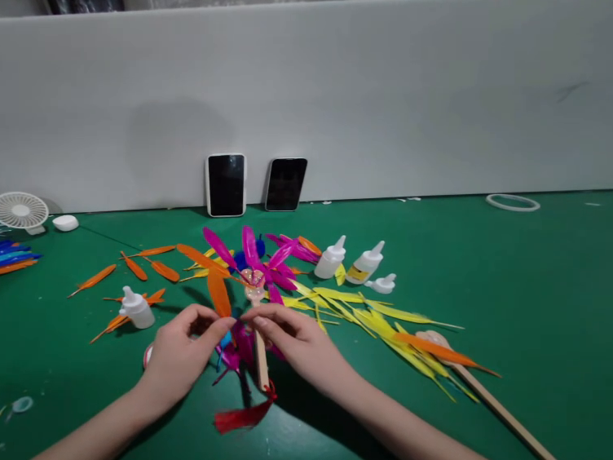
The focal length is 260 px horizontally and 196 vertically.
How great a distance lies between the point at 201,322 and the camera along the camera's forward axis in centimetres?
23.9

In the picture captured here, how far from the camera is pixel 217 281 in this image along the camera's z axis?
0.757ft

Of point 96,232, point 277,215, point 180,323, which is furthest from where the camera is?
point 277,215

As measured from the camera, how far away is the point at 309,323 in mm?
257

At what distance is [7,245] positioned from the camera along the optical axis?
325mm

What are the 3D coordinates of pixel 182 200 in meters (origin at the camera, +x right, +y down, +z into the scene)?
(-0.261, -0.094, 0.542)

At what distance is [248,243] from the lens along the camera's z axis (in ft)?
1.085

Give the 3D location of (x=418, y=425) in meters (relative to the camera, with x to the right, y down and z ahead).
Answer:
(0.085, 0.202, 0.232)

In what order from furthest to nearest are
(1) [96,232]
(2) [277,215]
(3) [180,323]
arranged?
(2) [277,215] > (1) [96,232] > (3) [180,323]

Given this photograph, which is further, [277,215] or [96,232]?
[277,215]

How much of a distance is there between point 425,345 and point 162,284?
352mm

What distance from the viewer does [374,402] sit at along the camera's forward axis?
0.731ft

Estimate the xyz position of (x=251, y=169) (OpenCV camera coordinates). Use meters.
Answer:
(-0.111, -0.168, 0.566)

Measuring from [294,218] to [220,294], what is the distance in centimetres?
40.0

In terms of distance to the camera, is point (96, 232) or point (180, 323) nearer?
point (180, 323)

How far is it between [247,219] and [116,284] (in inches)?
12.83

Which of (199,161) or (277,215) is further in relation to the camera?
(277,215)

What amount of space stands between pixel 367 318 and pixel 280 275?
0.134m

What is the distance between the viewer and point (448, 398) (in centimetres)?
31.7

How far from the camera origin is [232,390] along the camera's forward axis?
0.250 m

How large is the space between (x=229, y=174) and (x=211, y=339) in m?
0.436

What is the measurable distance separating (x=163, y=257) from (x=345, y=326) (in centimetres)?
31.3

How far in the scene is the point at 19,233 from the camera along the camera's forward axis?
393mm
